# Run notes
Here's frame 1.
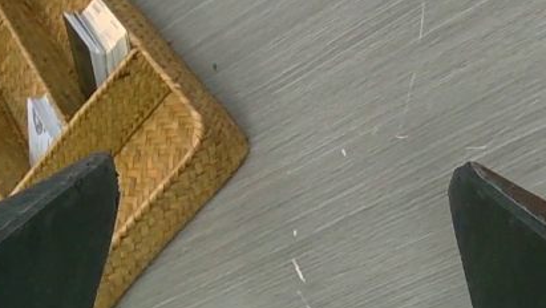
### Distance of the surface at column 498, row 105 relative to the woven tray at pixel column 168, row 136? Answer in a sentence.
The Euclidean distance from the woven tray at pixel column 168, row 136 to the surface at column 498, row 105 measures 25.4 cm.

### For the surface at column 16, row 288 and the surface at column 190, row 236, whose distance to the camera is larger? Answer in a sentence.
In terms of distance to the camera, between the surface at column 16, row 288 and the surface at column 190, row 236 the larger belongs to the surface at column 190, row 236.

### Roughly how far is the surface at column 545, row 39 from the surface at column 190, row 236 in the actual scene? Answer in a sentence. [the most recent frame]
The straight-line distance between the surface at column 545, row 39 and the surface at column 190, row 236 is 28.0 cm.

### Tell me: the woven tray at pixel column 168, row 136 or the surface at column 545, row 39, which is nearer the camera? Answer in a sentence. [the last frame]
Between the woven tray at pixel column 168, row 136 and the surface at column 545, row 39, the one that comes first in depth is the surface at column 545, row 39.

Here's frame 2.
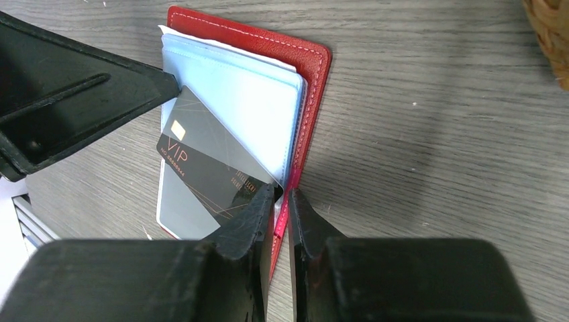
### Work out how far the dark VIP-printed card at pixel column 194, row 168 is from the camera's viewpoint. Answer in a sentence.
Measured from the camera, the dark VIP-printed card at pixel column 194, row 168 is 18.0 cm away.

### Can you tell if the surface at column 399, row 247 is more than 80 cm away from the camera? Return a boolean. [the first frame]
False

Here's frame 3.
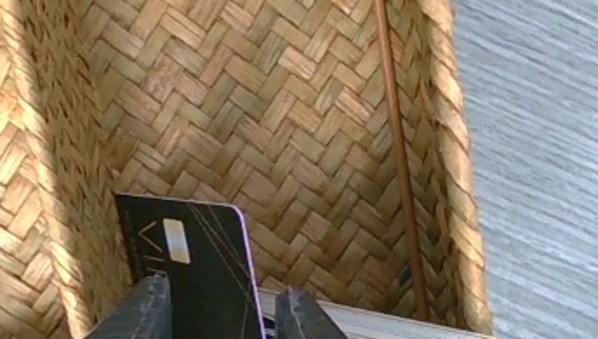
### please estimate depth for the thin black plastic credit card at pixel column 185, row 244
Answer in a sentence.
The thin black plastic credit card at pixel column 185, row 244 appears at a camera distance of 17.5 cm.

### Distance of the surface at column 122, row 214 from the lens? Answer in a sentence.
The range from the camera to the surface at column 122, row 214 is 19.4 cm.

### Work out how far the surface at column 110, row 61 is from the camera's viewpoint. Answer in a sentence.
The image puts the surface at column 110, row 61 at a depth of 19.7 cm.

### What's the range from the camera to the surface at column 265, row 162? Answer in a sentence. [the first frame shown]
The range from the camera to the surface at column 265, row 162 is 41.8 cm.

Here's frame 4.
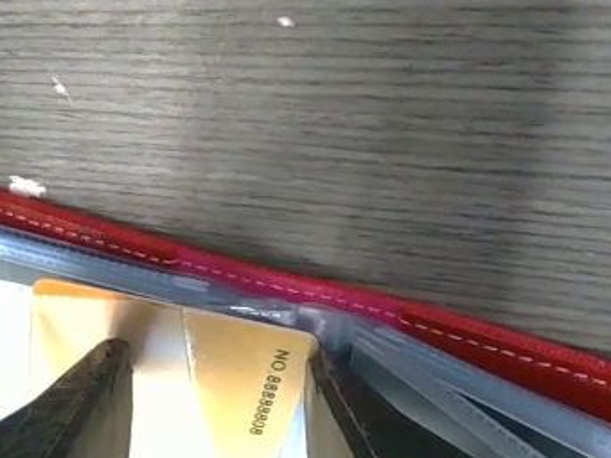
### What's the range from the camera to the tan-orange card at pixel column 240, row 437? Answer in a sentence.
The distance from the camera to the tan-orange card at pixel column 240, row 437 is 15.8 cm.

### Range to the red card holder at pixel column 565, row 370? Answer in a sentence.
The red card holder at pixel column 565, row 370 lies at roughly 13.7 cm from the camera.

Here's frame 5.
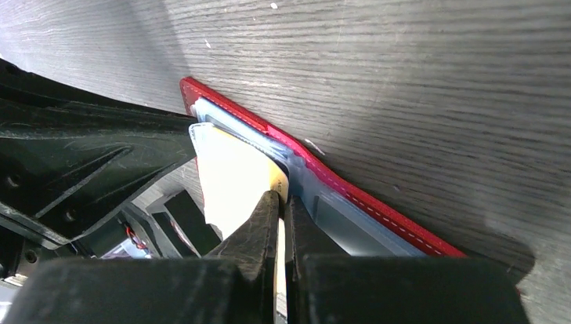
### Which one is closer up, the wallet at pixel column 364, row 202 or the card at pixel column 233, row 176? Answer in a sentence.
The nearer to the camera, of the wallet at pixel column 364, row 202 and the card at pixel column 233, row 176, is the wallet.

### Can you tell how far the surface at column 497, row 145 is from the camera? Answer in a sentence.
The surface at column 497, row 145 appears at a camera distance of 8.1 cm.

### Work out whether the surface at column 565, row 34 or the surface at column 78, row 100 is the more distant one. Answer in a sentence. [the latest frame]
Checking the surface at column 565, row 34 against the surface at column 78, row 100, the farther from the camera turns out to be the surface at column 78, row 100.

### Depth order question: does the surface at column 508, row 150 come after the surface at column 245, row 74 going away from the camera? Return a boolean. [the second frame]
False

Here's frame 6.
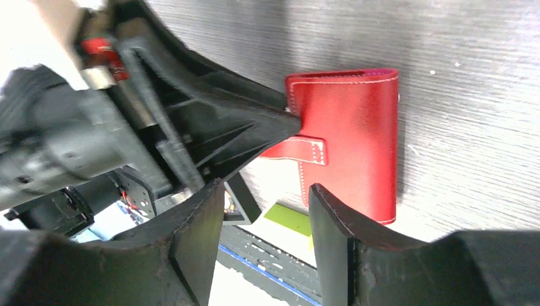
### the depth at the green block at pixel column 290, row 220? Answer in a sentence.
Looking through the camera, the green block at pixel column 290, row 220 is about 26.2 cm away.

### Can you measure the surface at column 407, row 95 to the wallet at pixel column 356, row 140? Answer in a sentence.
The vector from the surface at column 407, row 95 to the wallet at pixel column 356, row 140 has a length of 4.0 cm.

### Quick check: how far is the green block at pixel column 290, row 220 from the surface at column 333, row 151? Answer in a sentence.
The actual distance between the green block at pixel column 290, row 220 and the surface at column 333, row 151 is close to 10.3 cm.

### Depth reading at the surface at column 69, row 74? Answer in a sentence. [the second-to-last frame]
The z-distance from the camera to the surface at column 69, row 74 is 31.8 cm.

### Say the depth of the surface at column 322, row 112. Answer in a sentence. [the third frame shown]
The scene depth at the surface at column 322, row 112 is 20.5 cm.

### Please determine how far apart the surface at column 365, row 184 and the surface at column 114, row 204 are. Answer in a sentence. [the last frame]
The direct distance between the surface at column 365, row 184 and the surface at column 114, row 204 works out to 54.0 cm.

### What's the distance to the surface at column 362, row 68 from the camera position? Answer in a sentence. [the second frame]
The surface at column 362, row 68 appears at a camera distance of 11.7 cm.

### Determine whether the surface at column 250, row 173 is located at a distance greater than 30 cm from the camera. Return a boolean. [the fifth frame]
False

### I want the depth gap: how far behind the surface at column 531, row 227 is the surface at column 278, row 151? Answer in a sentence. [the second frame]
The range offset of the surface at column 278, row 151 beyond the surface at column 531, row 227 is 4.3 cm.

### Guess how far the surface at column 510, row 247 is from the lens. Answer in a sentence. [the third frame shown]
The surface at column 510, row 247 lies at roughly 22.0 cm from the camera.

